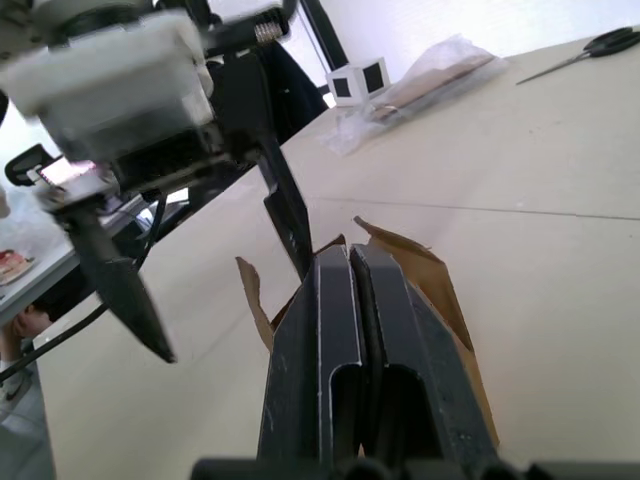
<question>Given the spot at [188, 89] and the spot at [371, 118], return the one closer to the camera.</question>
<answer>The spot at [188, 89] is in front.</answer>
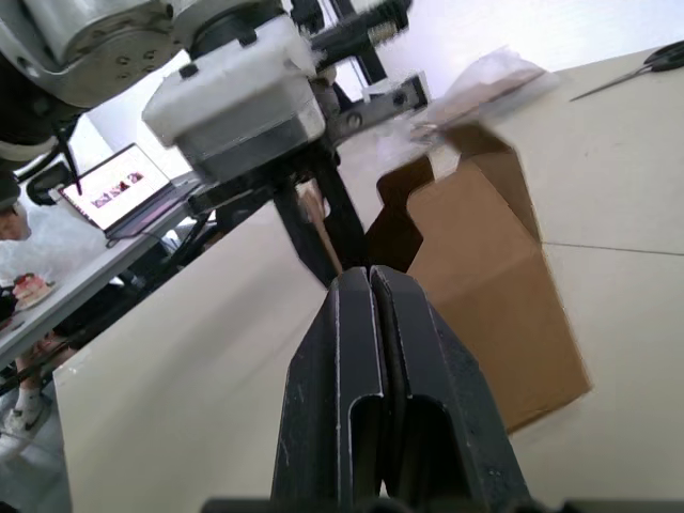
<question>Given the spot at [211, 487] and the spot at [187, 148], return the one closer to the camera.</question>
<answer>The spot at [187, 148] is in front.</answer>
